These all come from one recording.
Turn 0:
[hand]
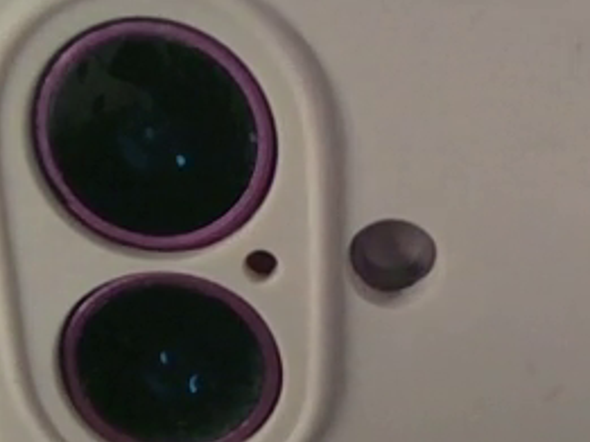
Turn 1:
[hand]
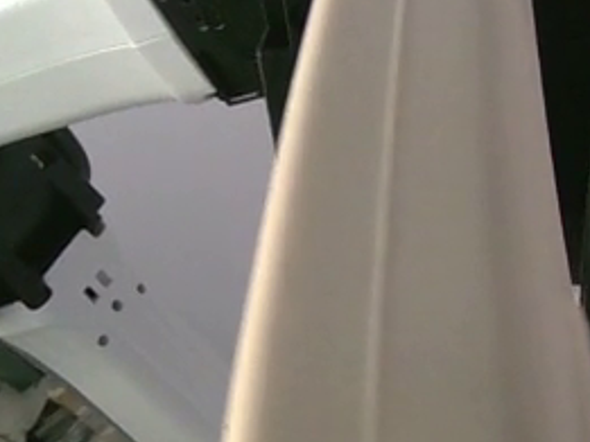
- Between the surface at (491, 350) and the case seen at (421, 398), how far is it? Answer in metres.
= 0.006
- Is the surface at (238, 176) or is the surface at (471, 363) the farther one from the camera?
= surface at (238, 176)
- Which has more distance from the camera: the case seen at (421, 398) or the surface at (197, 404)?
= surface at (197, 404)
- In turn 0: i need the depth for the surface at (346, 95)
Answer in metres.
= 0.065
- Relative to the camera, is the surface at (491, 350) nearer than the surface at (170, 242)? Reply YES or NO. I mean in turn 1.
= YES
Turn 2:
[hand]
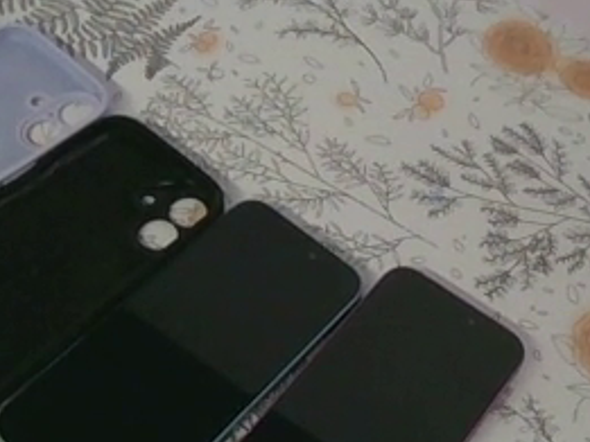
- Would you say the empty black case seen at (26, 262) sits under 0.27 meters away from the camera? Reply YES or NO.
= NO
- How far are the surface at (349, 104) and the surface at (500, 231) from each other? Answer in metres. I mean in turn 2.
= 0.100
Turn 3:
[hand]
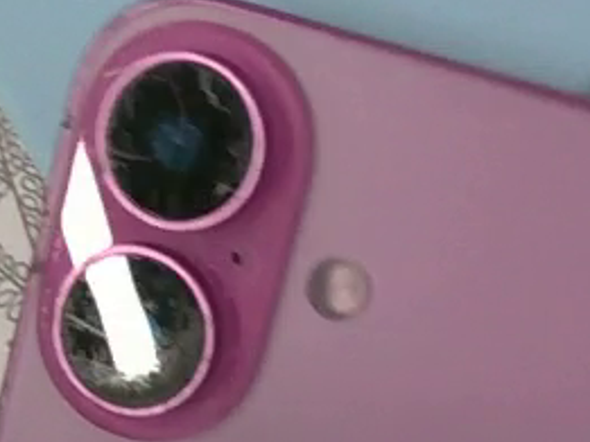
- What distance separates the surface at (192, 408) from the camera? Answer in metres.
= 0.090
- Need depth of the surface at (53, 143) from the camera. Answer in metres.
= 0.105
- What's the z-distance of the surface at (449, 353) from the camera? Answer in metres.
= 0.086
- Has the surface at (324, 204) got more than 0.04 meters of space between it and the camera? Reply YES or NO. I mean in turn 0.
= YES
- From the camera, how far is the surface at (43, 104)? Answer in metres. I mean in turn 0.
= 0.067
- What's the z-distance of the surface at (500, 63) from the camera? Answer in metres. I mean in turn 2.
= 0.507
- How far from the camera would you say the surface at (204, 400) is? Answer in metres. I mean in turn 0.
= 0.074
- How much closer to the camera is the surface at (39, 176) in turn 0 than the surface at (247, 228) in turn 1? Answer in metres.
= 0.775
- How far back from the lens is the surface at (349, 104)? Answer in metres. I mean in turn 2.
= 0.486
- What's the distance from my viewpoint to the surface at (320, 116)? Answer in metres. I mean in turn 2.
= 0.481
